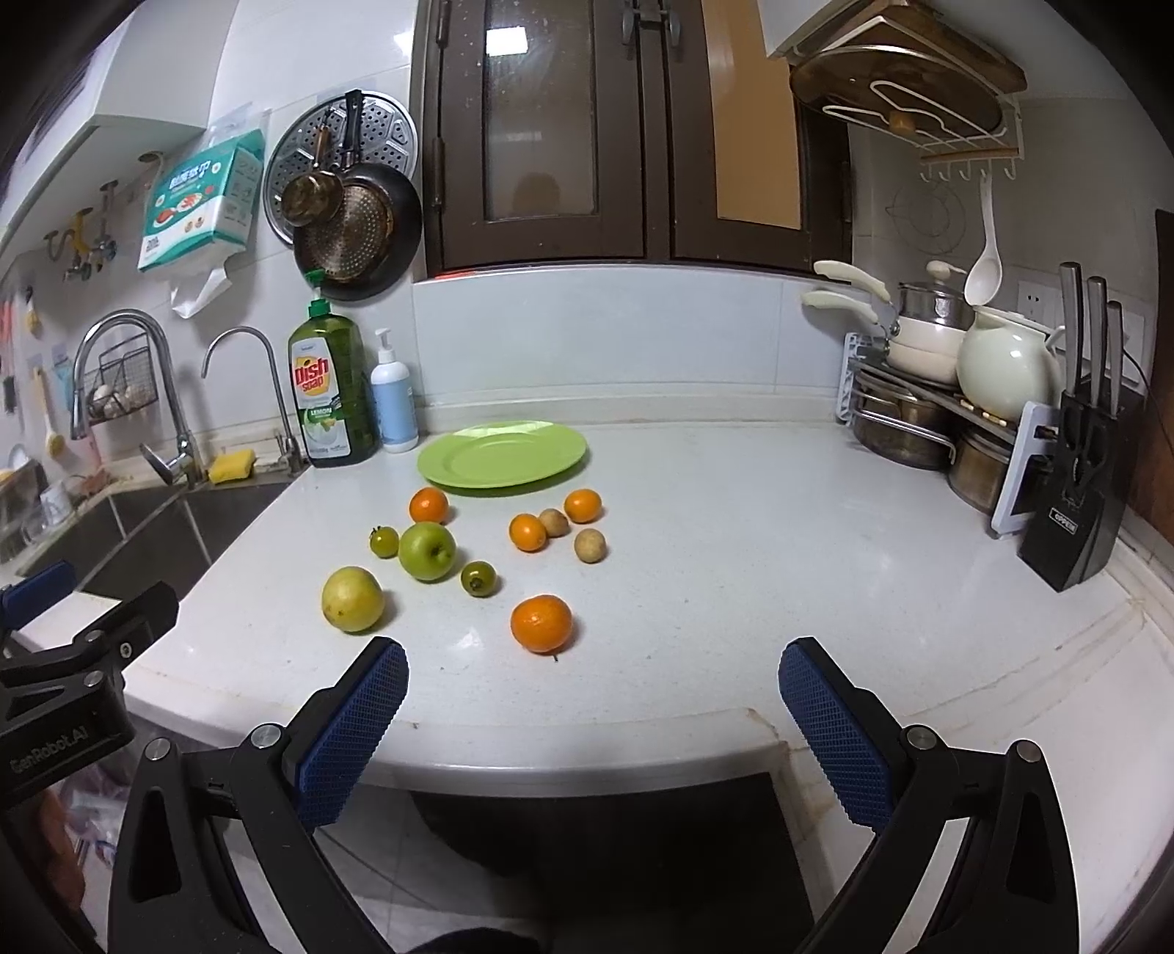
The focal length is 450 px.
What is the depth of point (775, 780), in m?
0.215
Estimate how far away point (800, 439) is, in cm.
64.9
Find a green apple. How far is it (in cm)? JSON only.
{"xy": [425, 544], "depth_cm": 34.7}
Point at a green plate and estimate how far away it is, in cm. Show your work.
Location: (511, 452)
Endpoints: (417, 463), (586, 446)
Span in the image = √((586 − 417)² + (463 − 446)²) = 170 px
Physical span ≈ 21.9 cm
Distance = focal length × physical span / span in the image = 450 × 21.9 / 170 = 58.0 cm
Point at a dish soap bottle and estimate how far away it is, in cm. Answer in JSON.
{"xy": [328, 376], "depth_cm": 53.5}
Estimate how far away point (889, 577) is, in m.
0.343
